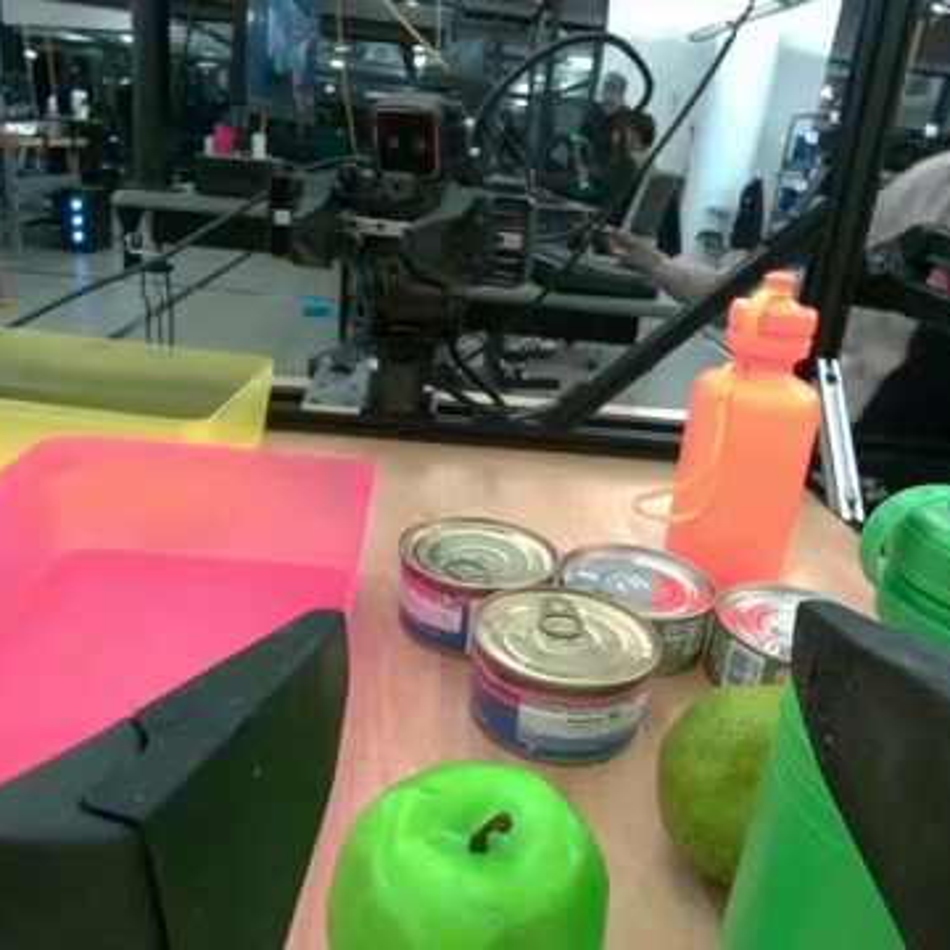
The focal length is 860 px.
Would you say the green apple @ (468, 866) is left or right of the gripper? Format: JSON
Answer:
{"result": "left"}
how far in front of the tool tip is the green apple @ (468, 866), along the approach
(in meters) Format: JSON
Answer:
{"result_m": 0.075}
